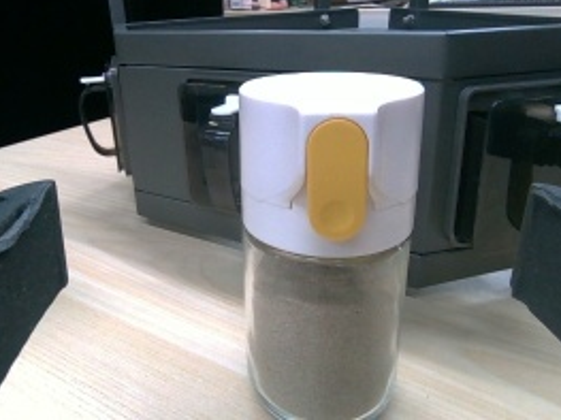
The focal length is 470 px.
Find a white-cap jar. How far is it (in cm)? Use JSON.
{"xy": [329, 237], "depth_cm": 12.3}
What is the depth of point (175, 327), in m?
0.230
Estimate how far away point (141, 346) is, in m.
0.217
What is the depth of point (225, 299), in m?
0.250
